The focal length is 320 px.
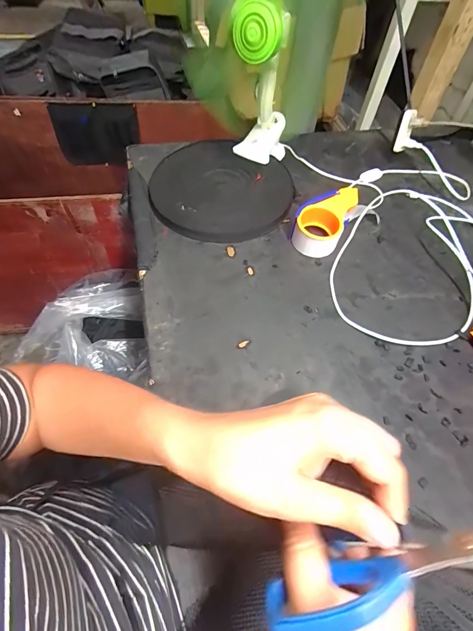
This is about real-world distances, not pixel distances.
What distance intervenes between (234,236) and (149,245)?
6.04 inches

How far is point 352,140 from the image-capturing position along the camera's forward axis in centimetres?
80.5

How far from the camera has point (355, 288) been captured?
0.543 metres

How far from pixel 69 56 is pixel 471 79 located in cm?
155.1

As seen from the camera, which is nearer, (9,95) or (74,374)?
(74,374)

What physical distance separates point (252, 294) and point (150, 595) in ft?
1.257

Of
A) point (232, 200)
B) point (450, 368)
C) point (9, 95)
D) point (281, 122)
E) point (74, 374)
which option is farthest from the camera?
point (9, 95)

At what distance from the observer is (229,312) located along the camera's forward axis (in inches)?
19.74

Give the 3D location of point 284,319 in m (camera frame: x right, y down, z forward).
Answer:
(0.074, 0.006, 0.498)

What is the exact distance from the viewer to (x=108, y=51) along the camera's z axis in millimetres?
1280

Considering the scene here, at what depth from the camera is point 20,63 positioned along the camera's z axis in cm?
131.7

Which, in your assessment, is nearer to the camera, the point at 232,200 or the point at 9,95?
the point at 232,200

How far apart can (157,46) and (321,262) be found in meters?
1.352

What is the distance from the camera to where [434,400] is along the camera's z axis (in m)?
0.438

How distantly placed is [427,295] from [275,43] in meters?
0.472

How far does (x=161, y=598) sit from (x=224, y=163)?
69.5 centimetres

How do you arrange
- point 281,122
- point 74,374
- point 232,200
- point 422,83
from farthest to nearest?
1. point 422,83
2. point 281,122
3. point 232,200
4. point 74,374

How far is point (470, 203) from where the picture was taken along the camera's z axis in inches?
27.20

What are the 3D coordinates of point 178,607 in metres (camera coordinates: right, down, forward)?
(-0.055, 0.275, 0.304)

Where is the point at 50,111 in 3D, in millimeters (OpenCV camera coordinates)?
(-696, -759, 1203)

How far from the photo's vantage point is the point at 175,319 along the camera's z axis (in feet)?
1.609

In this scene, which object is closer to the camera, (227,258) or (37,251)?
(227,258)

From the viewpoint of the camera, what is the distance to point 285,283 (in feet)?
1.784
